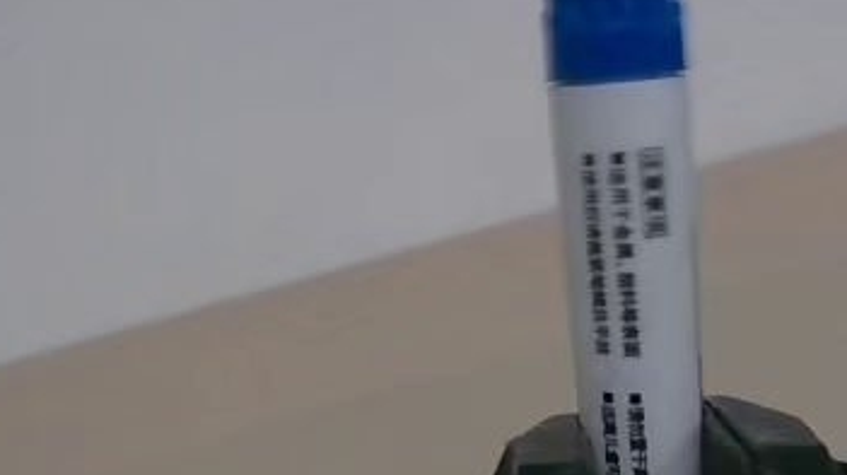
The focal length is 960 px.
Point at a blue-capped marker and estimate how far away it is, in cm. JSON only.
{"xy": [614, 15], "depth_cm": 8.1}
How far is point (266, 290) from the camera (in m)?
0.539
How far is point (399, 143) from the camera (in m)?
0.515
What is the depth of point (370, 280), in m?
0.529
